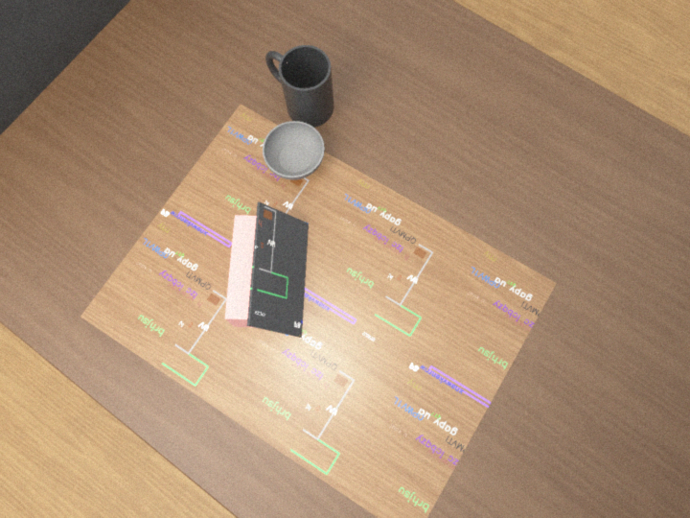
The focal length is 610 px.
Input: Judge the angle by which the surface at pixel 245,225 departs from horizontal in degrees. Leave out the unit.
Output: 0
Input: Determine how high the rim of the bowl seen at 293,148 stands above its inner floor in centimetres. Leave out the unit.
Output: 2.6
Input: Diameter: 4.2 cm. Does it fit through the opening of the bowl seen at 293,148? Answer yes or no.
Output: Yes
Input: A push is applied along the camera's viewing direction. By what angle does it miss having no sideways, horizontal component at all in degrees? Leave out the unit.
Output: 16
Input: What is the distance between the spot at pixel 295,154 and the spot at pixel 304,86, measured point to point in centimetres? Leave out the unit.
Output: 10.4
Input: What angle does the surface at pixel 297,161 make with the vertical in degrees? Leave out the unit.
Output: 90
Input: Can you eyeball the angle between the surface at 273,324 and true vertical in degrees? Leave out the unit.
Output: 37
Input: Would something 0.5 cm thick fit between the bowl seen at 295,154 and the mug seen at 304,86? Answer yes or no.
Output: Yes
